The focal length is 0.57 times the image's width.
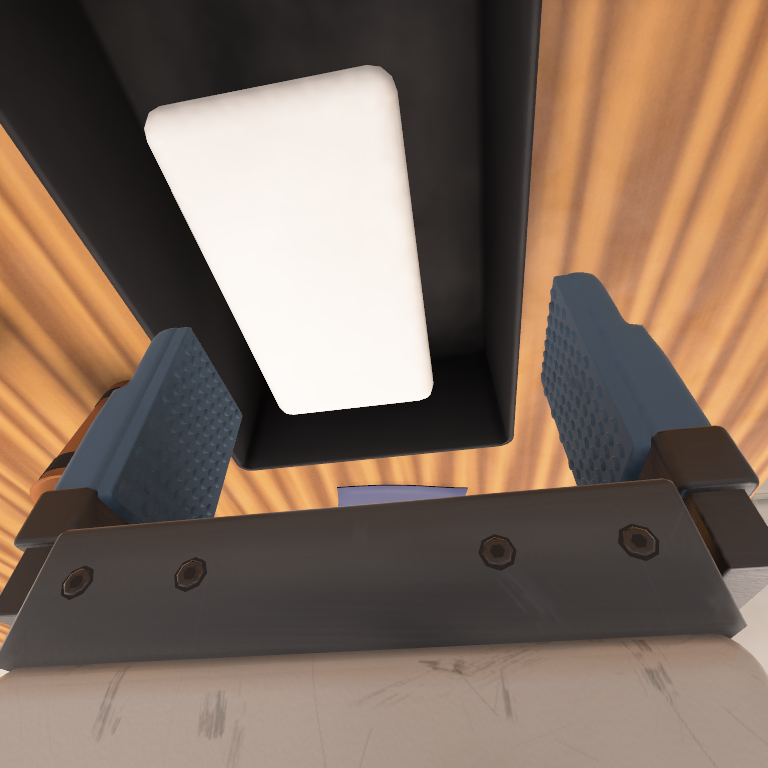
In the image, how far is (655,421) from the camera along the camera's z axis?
0.077 m

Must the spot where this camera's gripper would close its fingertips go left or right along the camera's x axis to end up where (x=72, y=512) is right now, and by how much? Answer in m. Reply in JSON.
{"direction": "left", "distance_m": 0.054}

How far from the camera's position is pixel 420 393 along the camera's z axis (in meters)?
0.247

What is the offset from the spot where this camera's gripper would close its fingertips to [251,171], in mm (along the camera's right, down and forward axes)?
(-45, -68, 32)

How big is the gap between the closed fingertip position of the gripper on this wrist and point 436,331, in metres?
0.204

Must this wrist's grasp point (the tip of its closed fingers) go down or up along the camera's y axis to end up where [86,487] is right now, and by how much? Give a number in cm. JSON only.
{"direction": "down", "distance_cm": 2.8}

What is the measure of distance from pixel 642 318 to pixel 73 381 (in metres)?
0.443

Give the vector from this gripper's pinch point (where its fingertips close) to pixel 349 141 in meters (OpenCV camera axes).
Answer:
(-0.010, -0.075, 0.025)

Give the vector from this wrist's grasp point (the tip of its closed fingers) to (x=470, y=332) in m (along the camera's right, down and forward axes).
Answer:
(0.065, -0.029, 0.198)

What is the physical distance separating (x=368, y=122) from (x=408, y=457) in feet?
1.111

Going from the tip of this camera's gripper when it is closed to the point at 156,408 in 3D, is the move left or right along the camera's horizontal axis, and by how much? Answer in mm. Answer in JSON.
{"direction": "left", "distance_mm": 50}

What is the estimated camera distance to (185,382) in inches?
4.58

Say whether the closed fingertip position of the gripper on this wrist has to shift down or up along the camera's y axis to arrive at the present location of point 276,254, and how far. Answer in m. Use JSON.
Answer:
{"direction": "up", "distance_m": 0.045}

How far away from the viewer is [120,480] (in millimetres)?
90

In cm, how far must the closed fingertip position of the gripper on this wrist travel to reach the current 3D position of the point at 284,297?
8.7

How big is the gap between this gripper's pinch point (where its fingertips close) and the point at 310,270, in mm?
78

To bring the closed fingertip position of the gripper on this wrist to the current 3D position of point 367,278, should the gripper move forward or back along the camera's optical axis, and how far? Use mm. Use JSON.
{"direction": "forward", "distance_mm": 64}

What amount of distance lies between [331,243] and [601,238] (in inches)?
7.41

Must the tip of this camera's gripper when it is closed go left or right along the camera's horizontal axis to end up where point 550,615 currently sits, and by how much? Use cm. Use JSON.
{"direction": "right", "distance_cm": 2.2}

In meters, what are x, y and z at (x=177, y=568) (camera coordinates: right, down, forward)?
(-0.030, 0.027, 0.066)
